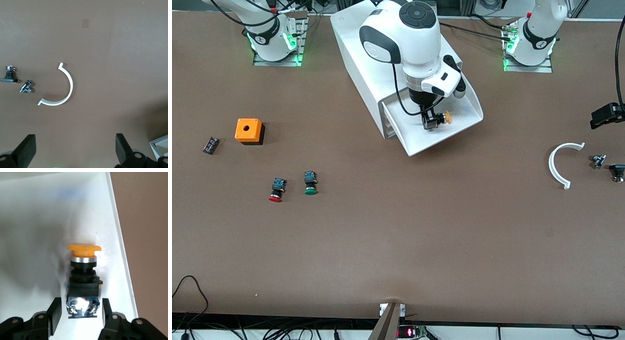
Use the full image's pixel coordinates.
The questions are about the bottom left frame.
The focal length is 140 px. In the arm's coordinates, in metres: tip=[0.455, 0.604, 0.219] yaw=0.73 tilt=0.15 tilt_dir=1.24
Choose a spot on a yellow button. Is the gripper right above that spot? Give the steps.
Yellow button: at (83, 277)
Spot straight below the gripper: (82, 305)
Error right in the picture ≈ 0.001 m
Error up in the picture ≈ 0.037 m
Picture right, in the arm's axes = (cos(yaw), sin(yaw)) = (cos(0.73), sin(0.73)) = (0.745, 0.667)
Picture up, in the arm's axes = (-sin(yaw), cos(yaw)) = (-0.667, 0.745)
Move = error right × picture right + error up × picture up = 0.001 × (0.745, 0.667) + 0.037 × (-0.667, 0.745) = (-0.024, 0.028) m
Goal = tip + move = (0.455, 0.604) + (-0.024, 0.028) = (0.431, 0.632) m
Distance to move = √((-0.024)² + 0.028²) = 0.037 m
Lined up (within 0.02 m)? 0.037 ≥ 0.02, so no
